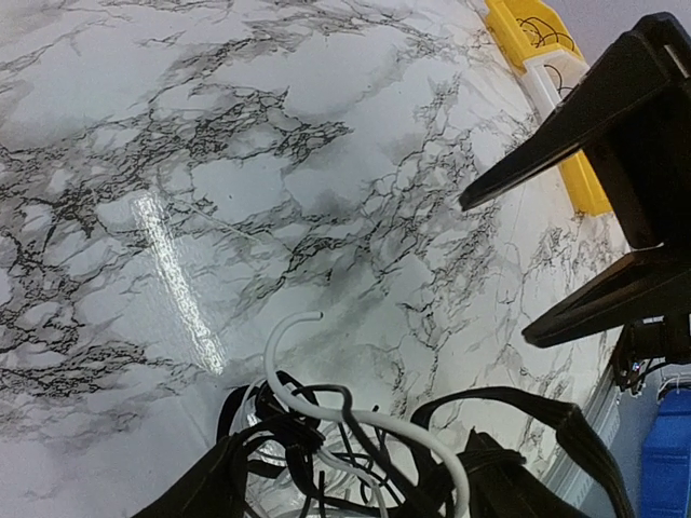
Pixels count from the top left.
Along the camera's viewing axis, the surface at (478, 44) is 41.4 centimetres out.
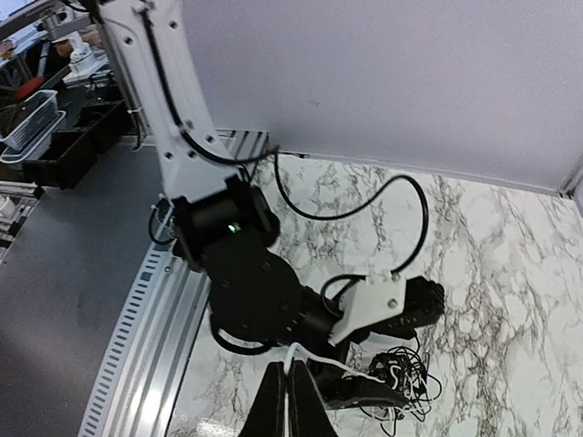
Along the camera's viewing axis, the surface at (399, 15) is 40.3 centimetres out.
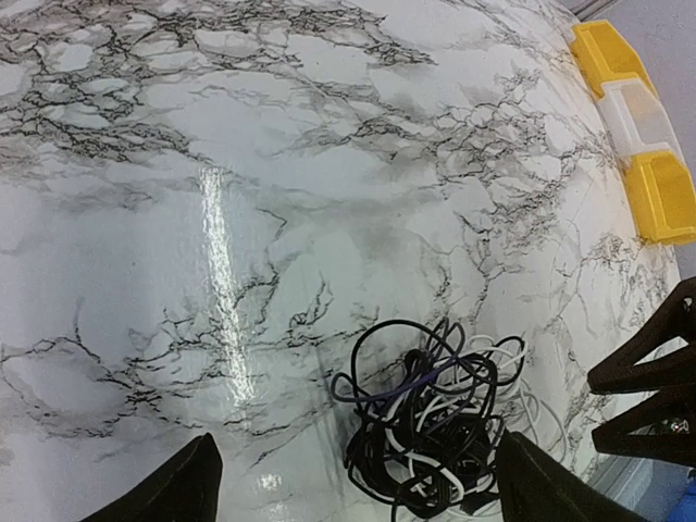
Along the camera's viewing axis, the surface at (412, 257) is 20.6 centimetres out.
